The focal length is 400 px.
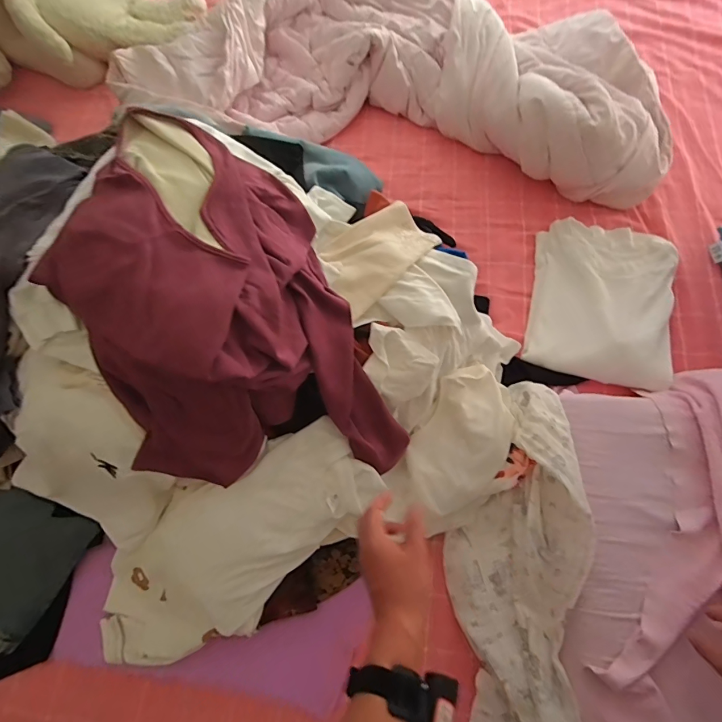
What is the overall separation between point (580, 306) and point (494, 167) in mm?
420

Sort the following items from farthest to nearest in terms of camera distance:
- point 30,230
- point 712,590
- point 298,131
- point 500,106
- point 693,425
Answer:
point 298,131
point 500,106
point 693,425
point 712,590
point 30,230

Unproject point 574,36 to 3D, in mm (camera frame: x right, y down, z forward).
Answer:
(501, -763, 940)

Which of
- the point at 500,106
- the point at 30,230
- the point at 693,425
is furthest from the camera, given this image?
the point at 500,106

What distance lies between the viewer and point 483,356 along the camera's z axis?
0.730 metres

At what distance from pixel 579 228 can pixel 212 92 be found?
832 millimetres

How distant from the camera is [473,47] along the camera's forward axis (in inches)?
35.64

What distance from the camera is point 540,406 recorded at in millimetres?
647

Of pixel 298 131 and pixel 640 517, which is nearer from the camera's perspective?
pixel 640 517

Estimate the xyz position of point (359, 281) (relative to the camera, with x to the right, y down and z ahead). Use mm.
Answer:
(-3, -120, 600)

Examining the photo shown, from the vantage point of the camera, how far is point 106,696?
0.655 m

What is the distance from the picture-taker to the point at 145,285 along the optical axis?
42.4 cm

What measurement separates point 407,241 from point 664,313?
1.746 feet

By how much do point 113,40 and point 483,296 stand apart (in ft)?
3.970

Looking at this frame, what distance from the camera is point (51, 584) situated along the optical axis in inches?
26.86

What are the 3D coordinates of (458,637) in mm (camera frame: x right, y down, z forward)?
(159, 449, 650)

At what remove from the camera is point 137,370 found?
445mm

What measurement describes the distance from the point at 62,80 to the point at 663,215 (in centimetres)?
159.4

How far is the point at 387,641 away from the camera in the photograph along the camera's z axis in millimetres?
387

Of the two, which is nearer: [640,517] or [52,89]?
[640,517]

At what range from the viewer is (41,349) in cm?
49.8

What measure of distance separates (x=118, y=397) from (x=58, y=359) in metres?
0.098

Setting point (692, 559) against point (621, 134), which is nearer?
point (692, 559)
